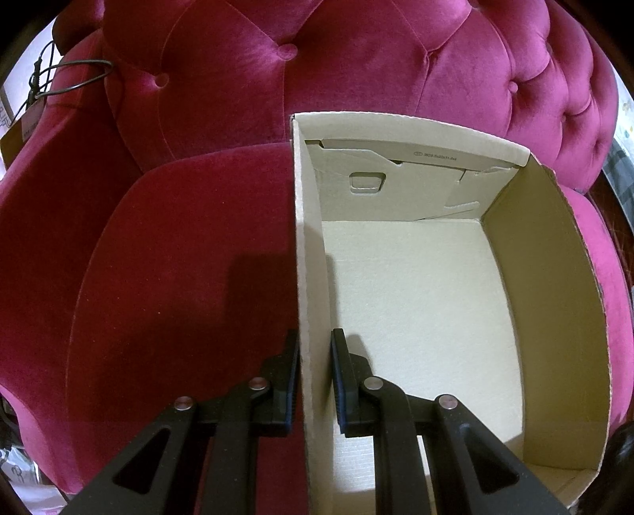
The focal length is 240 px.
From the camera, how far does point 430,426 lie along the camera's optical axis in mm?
62

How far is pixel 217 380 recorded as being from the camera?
171mm

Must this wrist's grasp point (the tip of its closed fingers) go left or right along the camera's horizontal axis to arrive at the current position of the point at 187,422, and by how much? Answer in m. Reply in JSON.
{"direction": "left", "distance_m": 0.037}

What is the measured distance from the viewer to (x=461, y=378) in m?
0.167

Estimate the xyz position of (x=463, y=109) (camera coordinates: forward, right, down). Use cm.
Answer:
(24.3, 22.2, -24.0)

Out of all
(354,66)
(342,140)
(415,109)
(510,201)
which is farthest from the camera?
(415,109)

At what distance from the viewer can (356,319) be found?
193mm

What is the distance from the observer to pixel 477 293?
0.199 metres

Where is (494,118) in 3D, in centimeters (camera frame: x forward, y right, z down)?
(24.3, 28.8, -24.4)

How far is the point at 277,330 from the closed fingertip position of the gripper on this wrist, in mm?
66

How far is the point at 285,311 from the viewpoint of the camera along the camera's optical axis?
19.7cm

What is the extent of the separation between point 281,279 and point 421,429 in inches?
6.55

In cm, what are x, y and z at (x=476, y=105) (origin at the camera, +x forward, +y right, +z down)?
(23.3, 24.3, -24.8)

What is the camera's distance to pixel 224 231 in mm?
237

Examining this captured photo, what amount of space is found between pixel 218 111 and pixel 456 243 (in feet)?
1.121

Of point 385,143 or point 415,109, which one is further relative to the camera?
point 415,109

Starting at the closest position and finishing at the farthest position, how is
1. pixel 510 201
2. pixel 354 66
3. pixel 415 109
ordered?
pixel 510 201 < pixel 354 66 < pixel 415 109

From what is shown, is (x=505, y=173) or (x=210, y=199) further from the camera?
(x=210, y=199)

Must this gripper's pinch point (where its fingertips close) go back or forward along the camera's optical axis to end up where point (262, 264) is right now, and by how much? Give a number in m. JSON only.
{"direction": "forward", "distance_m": 0.088}

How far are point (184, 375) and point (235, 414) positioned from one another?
144 mm

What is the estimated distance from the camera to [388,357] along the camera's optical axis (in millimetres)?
179

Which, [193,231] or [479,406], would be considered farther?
[193,231]

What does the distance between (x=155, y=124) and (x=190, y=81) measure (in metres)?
0.091

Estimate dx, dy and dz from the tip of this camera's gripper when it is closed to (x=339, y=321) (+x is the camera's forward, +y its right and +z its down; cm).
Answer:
(6.2, 2.3, 0.3)

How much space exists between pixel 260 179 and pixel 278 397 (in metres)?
0.256

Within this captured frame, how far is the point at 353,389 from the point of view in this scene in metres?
0.078

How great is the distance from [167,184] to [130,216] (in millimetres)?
69
